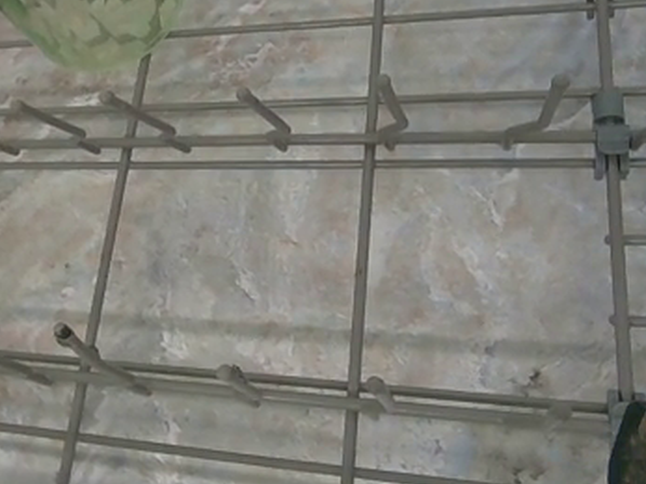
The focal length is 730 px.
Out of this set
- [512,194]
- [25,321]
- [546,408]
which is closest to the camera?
[546,408]

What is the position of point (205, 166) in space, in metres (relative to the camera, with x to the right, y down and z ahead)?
(-0.056, -0.036, 0.344)

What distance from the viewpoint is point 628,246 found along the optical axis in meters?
0.300

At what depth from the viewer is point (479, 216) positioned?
0.314 meters

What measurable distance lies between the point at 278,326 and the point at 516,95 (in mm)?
145

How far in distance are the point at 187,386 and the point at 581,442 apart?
15.5 centimetres

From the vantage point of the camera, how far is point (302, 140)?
33.6cm

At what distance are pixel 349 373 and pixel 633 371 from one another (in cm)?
10.5

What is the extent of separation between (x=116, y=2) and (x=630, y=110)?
0.719ft

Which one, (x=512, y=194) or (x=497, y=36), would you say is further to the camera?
(x=497, y=36)

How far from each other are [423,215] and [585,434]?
0.103 m

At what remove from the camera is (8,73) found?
0.390 meters

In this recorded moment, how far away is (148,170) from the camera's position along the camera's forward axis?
0.352 metres

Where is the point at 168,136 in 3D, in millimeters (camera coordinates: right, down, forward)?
(-76, -52, 352)

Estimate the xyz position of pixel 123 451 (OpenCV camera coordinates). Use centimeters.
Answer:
(-8.5, 8.9, 31.0)

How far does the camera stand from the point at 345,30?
0.356 metres

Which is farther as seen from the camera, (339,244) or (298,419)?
(339,244)

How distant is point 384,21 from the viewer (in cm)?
35.2

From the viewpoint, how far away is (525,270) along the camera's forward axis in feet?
0.997

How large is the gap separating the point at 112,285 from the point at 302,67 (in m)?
0.139

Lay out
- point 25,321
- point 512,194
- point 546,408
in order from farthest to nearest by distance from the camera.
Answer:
point 25,321 > point 512,194 > point 546,408

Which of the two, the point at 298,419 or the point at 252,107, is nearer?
the point at 298,419

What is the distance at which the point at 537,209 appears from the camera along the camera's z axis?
0.311m
